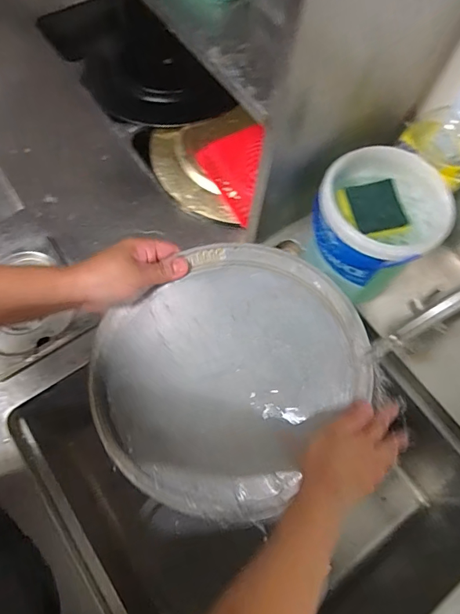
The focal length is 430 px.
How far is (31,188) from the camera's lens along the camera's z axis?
703 millimetres

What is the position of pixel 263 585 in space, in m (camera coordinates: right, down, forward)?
(0.026, 0.219, 0.336)

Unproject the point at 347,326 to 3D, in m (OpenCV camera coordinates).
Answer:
(0.128, 0.021, 0.468)

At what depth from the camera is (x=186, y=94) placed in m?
0.76

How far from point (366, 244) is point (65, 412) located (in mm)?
547

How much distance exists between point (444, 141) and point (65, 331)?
0.58 metres

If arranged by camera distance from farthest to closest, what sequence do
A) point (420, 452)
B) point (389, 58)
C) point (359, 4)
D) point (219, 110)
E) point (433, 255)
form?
point (420, 452)
point (219, 110)
point (433, 255)
point (389, 58)
point (359, 4)

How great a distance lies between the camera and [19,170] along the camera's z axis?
2.391 ft

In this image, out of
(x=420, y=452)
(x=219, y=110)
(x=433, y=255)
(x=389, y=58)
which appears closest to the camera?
(x=389, y=58)

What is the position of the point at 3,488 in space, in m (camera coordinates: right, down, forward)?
(-0.289, 0.232, 0.542)

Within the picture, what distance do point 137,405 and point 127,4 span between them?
926 millimetres

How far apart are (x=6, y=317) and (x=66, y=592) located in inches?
14.08

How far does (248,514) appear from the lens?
0.50 m

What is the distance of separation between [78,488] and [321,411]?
1.748 ft

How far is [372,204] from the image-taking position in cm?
54.3

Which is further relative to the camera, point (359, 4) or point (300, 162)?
point (300, 162)

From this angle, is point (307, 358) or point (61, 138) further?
point (61, 138)

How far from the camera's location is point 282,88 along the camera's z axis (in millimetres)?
425

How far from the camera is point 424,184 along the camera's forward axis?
576 mm

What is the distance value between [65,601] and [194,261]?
43.9cm

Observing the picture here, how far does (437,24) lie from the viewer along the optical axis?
0.48m

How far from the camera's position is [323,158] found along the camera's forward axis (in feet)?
1.85

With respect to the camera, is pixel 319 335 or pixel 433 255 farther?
pixel 433 255
